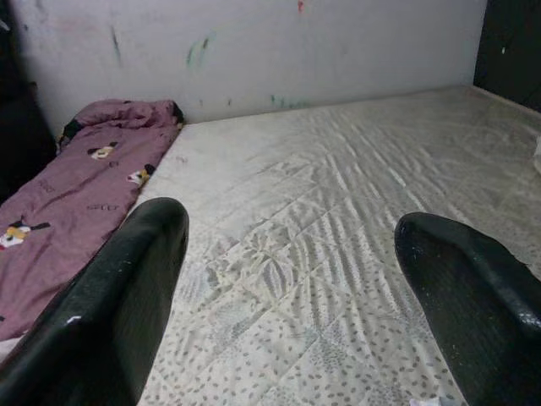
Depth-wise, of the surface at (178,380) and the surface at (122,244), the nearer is the surface at (122,244).
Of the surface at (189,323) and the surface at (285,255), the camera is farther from the surface at (285,255).
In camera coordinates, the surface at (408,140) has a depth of 1.060 m.
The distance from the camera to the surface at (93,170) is 1.102 m.
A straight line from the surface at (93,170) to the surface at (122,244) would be 1.170 m long.
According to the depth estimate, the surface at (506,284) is 0.062 m from the camera.
